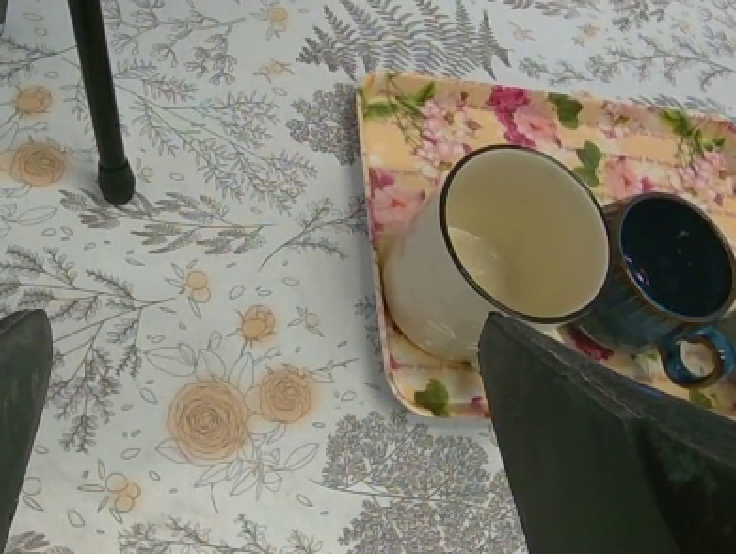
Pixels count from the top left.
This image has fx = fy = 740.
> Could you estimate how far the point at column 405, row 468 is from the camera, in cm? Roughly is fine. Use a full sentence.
In camera coordinates, the point at column 405, row 468 has a depth of 38 centimetres.
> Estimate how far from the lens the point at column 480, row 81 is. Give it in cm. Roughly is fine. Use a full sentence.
The z-distance from the camera to the point at column 480, row 81 is 48 centimetres.
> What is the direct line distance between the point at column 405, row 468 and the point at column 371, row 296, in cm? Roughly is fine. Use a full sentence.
Taking depth into account, the point at column 405, row 468 and the point at column 371, row 296 are 9 centimetres apart.
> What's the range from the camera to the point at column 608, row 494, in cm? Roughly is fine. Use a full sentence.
The depth of the point at column 608, row 494 is 10 centimetres.
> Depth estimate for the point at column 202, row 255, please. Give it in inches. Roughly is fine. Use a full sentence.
Relative to the camera, the point at column 202, row 255 sits at a depth of 15 inches.
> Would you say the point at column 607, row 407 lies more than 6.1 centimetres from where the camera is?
Yes.
